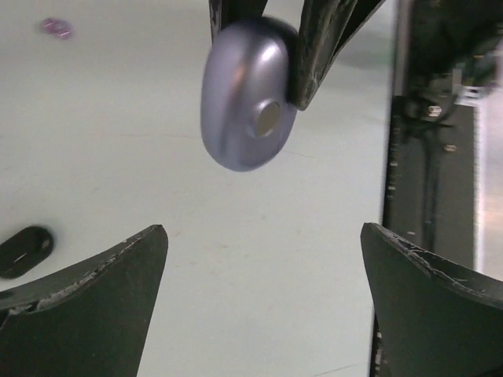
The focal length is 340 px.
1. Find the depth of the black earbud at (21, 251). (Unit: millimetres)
356
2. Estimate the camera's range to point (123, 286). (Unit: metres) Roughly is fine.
0.11
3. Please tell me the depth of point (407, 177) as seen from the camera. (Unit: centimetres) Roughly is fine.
43
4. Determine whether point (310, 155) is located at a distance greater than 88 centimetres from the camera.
nope
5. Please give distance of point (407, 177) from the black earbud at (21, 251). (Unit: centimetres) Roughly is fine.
45
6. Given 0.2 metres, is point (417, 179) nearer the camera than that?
nope
